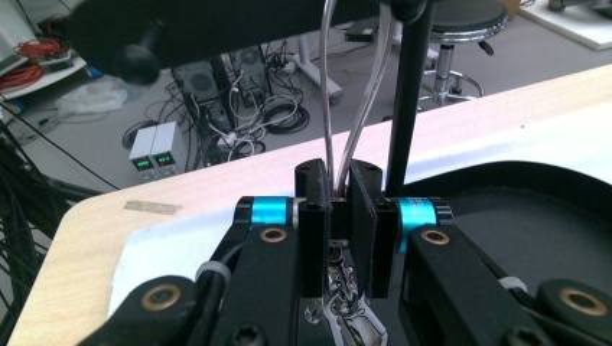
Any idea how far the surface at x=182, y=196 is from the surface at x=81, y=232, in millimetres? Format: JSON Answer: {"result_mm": 103}
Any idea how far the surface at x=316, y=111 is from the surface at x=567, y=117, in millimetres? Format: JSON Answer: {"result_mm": 1311}
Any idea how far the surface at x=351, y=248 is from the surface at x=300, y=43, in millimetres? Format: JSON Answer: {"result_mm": 1878}
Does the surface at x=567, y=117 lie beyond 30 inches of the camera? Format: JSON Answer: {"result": false}
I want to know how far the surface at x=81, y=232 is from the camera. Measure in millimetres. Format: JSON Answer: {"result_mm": 310}
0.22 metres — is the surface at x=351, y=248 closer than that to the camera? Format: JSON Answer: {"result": true}
